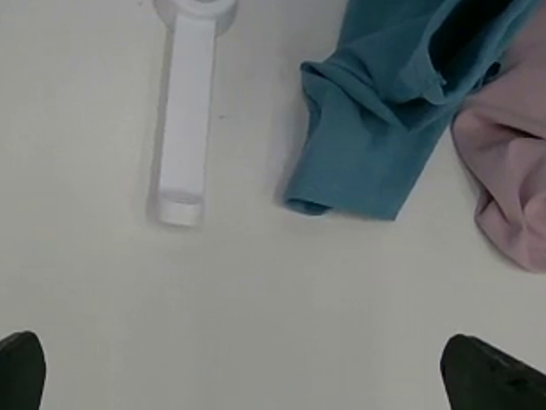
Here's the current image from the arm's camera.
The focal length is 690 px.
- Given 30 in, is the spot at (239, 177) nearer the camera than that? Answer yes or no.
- Yes.
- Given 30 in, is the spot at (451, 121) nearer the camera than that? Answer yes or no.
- Yes.
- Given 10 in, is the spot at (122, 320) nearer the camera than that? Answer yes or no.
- No.
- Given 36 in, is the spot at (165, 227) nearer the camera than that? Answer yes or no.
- Yes.
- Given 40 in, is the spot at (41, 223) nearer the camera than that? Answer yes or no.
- Yes.
